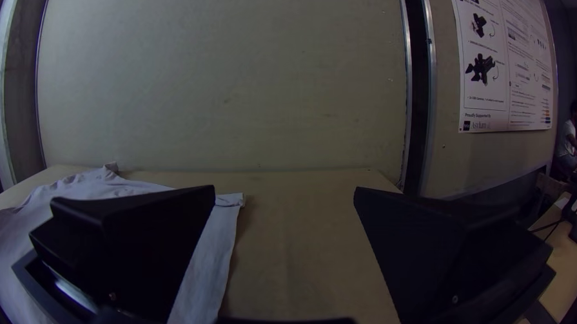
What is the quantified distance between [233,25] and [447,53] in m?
0.632

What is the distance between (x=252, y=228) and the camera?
1.092 feet

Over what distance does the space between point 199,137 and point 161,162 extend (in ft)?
0.494

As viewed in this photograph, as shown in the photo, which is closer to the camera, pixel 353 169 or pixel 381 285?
pixel 381 285

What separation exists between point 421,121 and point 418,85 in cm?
10.3

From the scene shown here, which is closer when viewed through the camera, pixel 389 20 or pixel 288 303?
pixel 288 303

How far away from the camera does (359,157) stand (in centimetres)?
58.2

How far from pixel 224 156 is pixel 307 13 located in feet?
1.423

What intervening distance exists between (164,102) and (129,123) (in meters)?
0.148

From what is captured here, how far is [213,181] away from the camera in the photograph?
50.2cm

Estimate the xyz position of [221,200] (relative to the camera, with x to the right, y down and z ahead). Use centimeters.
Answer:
(-12.2, 7.3, 39.3)

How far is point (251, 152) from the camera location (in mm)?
568

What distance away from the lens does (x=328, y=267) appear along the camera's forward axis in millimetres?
250

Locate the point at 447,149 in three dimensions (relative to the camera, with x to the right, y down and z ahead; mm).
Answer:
(511, -23, 579)

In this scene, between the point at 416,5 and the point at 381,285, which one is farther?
the point at 416,5

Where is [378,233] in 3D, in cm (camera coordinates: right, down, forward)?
(3.8, 3.1, 8.6)

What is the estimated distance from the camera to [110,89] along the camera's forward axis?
0.499 metres

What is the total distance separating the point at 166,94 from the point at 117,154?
281 millimetres

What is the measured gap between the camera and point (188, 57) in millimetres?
490

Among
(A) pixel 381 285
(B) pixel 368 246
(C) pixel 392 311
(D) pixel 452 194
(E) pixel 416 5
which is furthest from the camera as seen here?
(D) pixel 452 194

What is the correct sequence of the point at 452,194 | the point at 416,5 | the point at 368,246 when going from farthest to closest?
1. the point at 452,194
2. the point at 416,5
3. the point at 368,246

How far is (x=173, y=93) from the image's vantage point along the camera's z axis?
1.694 ft

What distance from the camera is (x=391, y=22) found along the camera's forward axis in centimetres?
47.3
